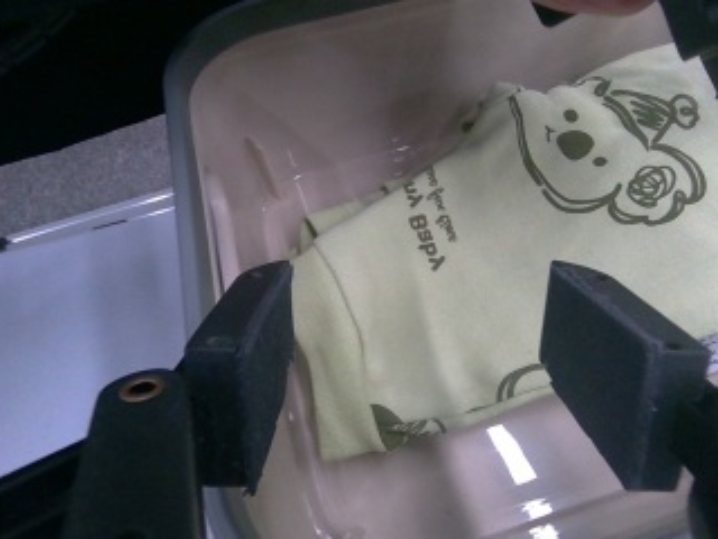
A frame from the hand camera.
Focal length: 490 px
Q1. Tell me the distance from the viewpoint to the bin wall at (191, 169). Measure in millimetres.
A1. 149

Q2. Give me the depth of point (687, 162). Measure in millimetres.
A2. 183

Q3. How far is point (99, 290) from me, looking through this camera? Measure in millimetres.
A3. 222

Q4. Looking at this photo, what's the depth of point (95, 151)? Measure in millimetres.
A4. 1206

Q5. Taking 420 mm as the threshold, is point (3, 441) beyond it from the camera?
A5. no

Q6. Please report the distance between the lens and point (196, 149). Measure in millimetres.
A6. 157

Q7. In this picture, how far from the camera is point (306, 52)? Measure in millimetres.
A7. 192

